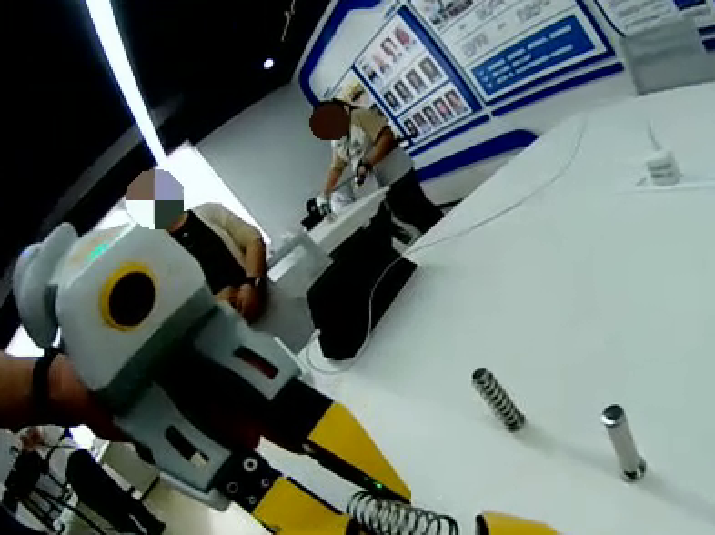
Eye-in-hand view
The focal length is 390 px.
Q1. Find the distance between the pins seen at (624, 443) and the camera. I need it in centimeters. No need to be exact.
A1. 14

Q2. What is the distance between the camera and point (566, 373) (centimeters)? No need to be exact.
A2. 25

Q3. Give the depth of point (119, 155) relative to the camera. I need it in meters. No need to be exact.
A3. 3.36

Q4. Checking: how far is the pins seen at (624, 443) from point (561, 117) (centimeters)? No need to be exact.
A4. 264

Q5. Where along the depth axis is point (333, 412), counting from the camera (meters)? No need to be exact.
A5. 0.14

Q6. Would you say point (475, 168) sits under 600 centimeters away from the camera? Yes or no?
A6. Yes.

